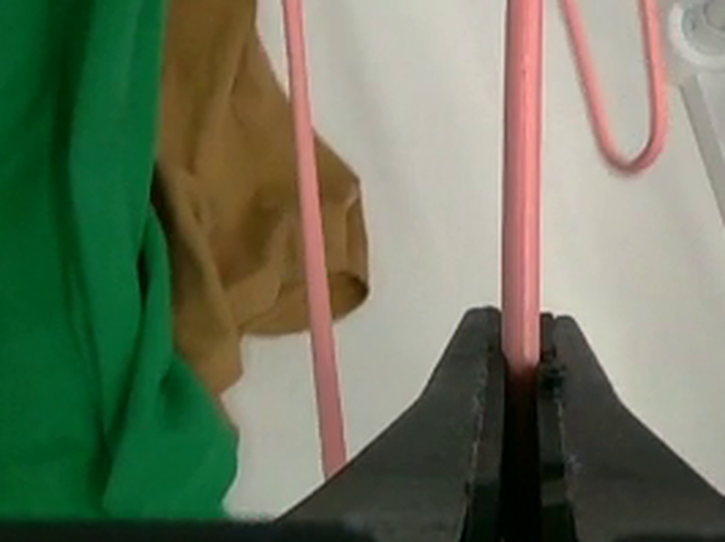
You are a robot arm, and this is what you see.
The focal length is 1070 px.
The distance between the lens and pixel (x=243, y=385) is 21 inches.
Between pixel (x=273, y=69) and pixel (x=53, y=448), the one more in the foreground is pixel (x=53, y=448).
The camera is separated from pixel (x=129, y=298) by 18 inches.
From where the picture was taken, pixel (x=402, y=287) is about 23 inches away.
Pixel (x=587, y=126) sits 25 inches from the camera.
